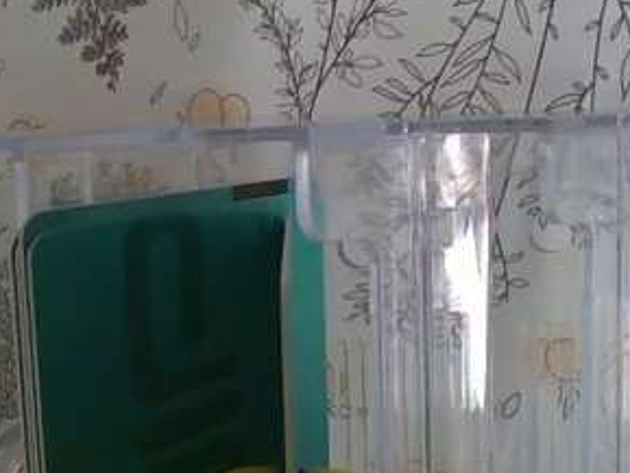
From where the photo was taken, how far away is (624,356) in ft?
0.53

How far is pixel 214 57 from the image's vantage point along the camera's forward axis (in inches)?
7.56

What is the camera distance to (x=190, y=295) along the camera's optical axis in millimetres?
109

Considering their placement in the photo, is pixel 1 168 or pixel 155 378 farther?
pixel 1 168

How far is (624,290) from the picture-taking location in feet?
0.53

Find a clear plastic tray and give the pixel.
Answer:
(552, 330)

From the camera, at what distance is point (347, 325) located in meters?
0.18

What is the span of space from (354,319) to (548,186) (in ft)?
0.16

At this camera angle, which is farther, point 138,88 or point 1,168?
point 1,168

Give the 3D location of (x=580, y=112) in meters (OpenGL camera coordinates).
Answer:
(0.049, 0.023, -0.159)

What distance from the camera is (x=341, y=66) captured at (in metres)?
0.18

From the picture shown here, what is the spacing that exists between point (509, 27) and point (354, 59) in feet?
0.11

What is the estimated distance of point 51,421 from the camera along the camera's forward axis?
0.09 metres

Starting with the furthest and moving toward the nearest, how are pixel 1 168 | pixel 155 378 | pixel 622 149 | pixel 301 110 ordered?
pixel 1 168 → pixel 301 110 → pixel 622 149 → pixel 155 378

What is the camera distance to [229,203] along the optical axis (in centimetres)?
11.5

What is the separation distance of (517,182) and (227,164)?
66mm

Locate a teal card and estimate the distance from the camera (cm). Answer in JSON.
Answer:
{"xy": [149, 373], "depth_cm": 10.5}

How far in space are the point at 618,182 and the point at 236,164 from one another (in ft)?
0.27

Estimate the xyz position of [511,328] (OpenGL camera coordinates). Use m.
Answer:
(0.039, -0.018, -0.171)
